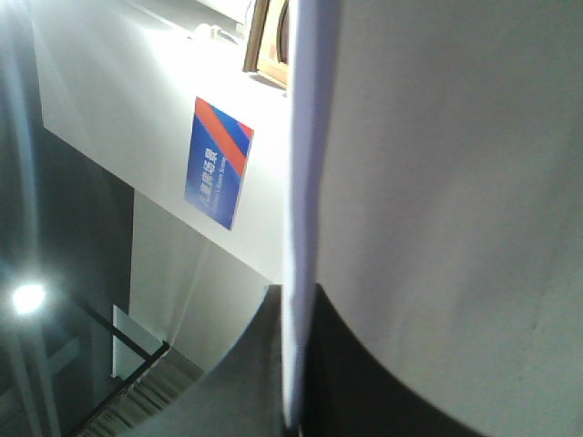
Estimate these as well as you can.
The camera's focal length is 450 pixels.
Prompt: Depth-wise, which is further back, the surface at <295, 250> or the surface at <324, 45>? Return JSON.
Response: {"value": "surface at <324, 45>"}

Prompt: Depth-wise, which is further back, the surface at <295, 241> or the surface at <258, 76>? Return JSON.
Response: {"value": "surface at <258, 76>"}

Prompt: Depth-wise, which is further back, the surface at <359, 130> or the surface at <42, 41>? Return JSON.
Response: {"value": "surface at <42, 41>"}

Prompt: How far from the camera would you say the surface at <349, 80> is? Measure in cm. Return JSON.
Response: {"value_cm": 21.8}

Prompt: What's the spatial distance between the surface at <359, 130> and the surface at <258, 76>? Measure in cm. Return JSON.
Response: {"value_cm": 154.3}

